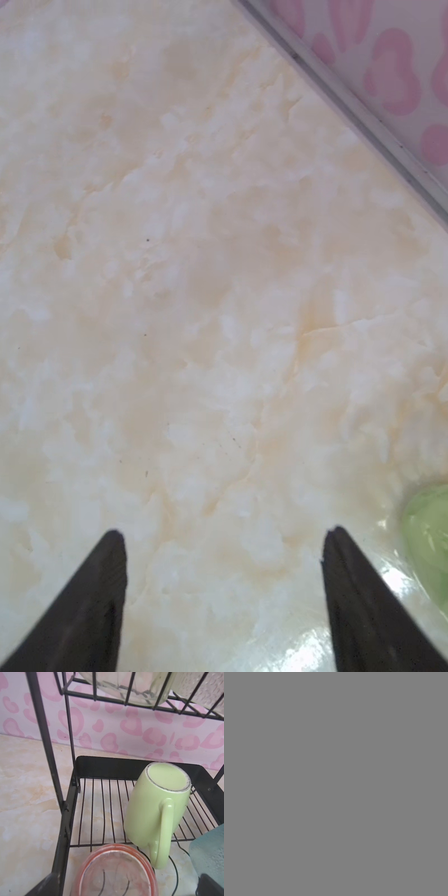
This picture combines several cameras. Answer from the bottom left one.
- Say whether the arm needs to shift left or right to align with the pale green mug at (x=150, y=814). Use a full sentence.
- To grasp the pale green mug at (x=150, y=814), the jaws have to slide right.
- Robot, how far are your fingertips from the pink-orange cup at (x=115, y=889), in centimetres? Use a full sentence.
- The straight-line distance between the gripper tips and the pink-orange cup at (x=115, y=889) is 1.8 centimetres.
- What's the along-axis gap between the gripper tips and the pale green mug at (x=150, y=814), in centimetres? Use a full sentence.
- Measured along the approach axis, the fingertips are short of the pale green mug at (x=150, y=814) by 8.7 centimetres.
